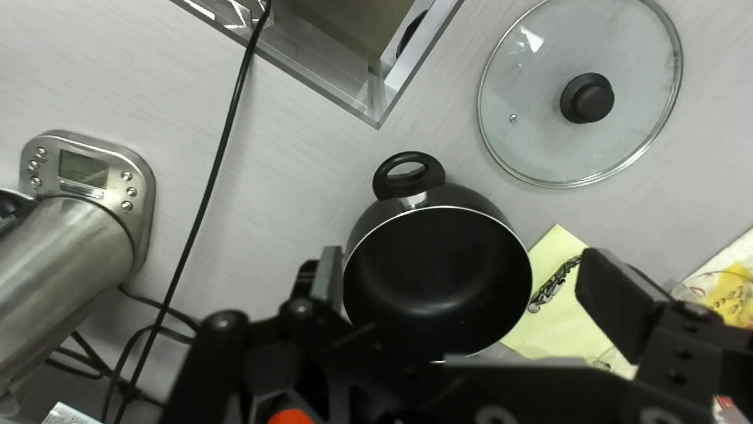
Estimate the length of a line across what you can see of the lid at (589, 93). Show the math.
Actual span: about 25.1 cm
Opposite edges: (479, 93), (677, 93)
Span in pixels = 677 - 479 = 198 px
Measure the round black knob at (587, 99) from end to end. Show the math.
Actual span: about 5.7 cm
Opposite edges: (587, 73), (587, 122)
Span in pixels = 122 - 73 = 49 px
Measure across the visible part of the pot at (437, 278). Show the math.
Actual span: about 24.9 cm
Opposite edges: (356, 222), (526, 306)
Span in pixels = sqrt((526 - 356)^2 + (306 - 222)^2) = 190 px
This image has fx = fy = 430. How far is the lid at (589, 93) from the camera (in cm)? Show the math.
Distance from the camera = focal length * actual span / span in pixels = 430 * 25.1 / 198 = 54.5 cm
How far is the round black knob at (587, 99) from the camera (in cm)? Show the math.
Distance from the camera = focal length * actual span / span in pixels = 430 * 5.7 / 49 = 50.0 cm
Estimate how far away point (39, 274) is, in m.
0.50
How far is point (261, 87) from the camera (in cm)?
54.6
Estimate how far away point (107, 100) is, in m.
0.55
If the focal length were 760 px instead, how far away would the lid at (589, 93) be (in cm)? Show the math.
Distance from the camera = focal length * actual span / span in pixels = 760 * 25.1 / 198 = 96.3 cm
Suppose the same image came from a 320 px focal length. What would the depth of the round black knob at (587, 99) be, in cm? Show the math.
Distance from the camera = focal length * actual span / span in pixels = 320 * 5.7 / 49 = 37.2 cm
